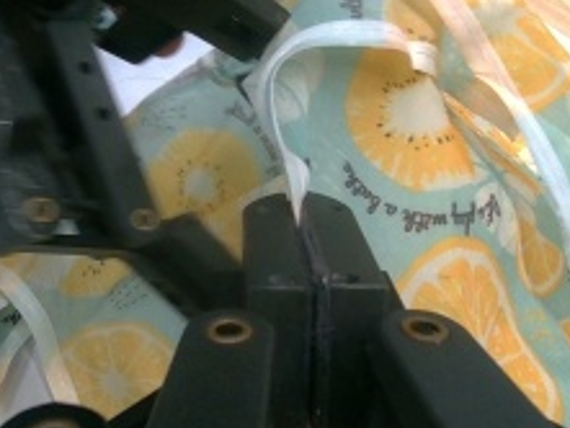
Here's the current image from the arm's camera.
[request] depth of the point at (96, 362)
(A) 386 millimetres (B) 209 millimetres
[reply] B
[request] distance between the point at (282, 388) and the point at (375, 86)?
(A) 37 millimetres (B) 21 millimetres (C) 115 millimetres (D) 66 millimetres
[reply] C
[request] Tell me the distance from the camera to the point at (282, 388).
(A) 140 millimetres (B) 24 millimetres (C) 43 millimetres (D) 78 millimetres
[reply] D
